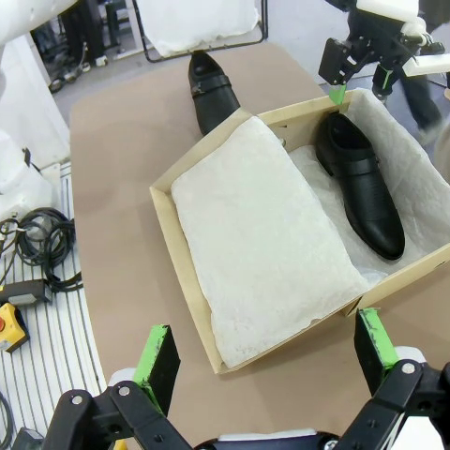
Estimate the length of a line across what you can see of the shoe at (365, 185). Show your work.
Actual size ≈ 7.2 cm
Edge pixels: (343, 197), (381, 177)
Apparent size = √((381 - 343)² + (197 - 177)²) = 43 px
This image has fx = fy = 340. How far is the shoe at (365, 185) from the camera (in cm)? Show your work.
Distance from the camera = focal length · actual size / apparent size = 340 · 7.2 / 43 = 56.9 cm
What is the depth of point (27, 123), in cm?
147.4
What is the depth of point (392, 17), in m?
0.29
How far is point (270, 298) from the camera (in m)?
0.44
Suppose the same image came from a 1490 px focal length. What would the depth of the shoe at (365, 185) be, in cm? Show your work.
Distance from the camera = focal length · actual size / apparent size = 1490 · 7.2 / 43 = 249.5 cm
